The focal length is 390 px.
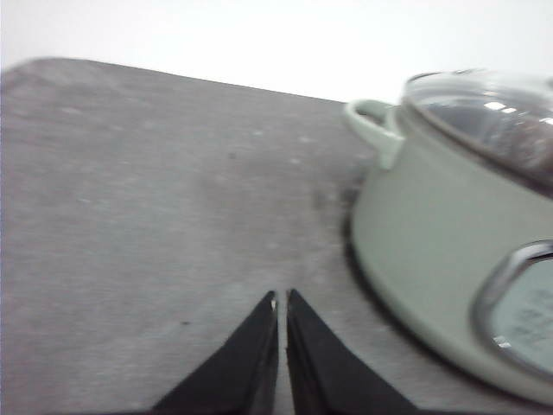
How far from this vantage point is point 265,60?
0.689 metres

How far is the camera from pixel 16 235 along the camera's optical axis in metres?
0.296

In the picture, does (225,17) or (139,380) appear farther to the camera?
(225,17)

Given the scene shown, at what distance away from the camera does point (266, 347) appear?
92mm

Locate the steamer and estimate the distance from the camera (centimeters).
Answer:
[432, 250], 23.1 centimeters

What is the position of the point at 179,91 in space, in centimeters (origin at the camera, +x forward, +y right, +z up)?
(62.9, -17.3, 18.5)

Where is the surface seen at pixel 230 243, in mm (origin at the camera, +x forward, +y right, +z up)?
(332, -49, -31)

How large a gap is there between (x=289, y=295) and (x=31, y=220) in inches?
11.03

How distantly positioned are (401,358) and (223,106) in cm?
46.1

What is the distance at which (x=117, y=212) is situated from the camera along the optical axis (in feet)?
1.115

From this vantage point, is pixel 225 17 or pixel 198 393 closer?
pixel 198 393

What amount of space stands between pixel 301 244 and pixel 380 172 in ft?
0.343

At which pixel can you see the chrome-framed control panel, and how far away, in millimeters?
(522, 307), 198 millimeters

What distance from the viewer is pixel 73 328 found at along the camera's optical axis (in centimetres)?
23.9

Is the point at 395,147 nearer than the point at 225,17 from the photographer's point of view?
Yes

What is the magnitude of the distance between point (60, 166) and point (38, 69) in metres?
0.320

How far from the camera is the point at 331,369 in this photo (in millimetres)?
83

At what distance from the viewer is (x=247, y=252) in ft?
1.065

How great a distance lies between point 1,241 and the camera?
288 millimetres
